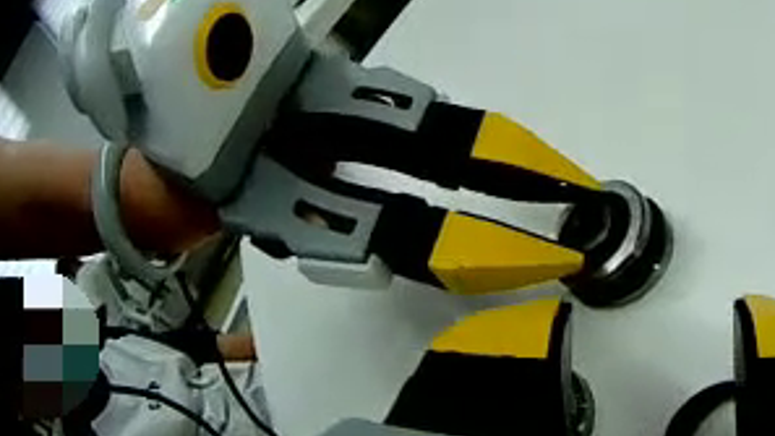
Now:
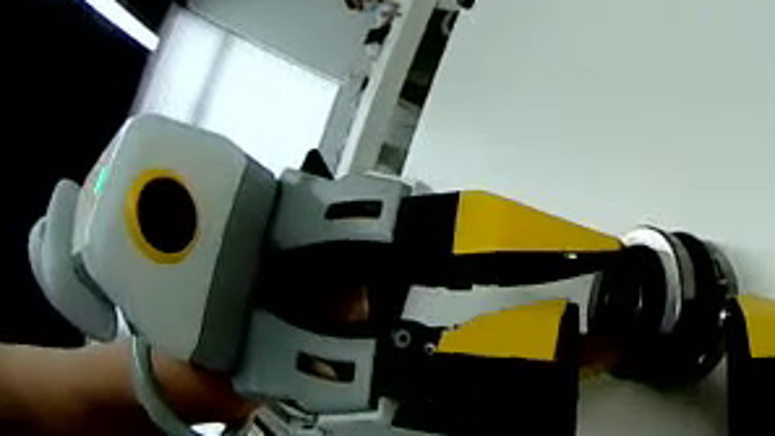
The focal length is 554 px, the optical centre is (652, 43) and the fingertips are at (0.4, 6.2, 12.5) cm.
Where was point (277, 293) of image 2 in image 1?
[285, 145]
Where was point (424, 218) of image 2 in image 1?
[446, 122]
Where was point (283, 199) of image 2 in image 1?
[313, 68]
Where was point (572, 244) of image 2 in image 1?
[566, 175]
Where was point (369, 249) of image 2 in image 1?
[389, 131]
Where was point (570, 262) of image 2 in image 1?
[558, 189]
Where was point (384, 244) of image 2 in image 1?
[406, 131]
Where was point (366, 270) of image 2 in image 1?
[378, 149]
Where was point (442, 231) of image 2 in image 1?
[463, 136]
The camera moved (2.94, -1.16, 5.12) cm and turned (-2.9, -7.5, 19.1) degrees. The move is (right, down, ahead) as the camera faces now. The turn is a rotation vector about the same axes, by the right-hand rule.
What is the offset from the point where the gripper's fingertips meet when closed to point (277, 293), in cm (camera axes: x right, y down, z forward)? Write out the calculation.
Same point in image 1: (285, 145)
Lens distortion: too large to triangulate
Depth by eye ≈ 13.3 cm
Right of the camera ≈ -11.9 cm
Down from the camera ≈ 8.0 cm
Offset = (right, down, depth) - fingertips = (-11.9, 8.0, 13.3) - (0.4, 6.2, 12.5) = (-12.3, 1.8, 0.8) cm
Between the fingers? no
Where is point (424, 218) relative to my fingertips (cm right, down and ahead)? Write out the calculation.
Same point in image 1: (446, 122)
Lens distortion: too large to triangulate
Depth by eye ≈ 14.2 cm
Right of the camera ≈ -6.5 cm
Down from the camera ≈ 5.0 cm
Offset = (right, down, depth) - fingertips = (-6.5, 5.0, 14.2) - (0.4, 6.2, 12.5) = (-6.9, -1.2, 1.7) cm
Between the fingers? no
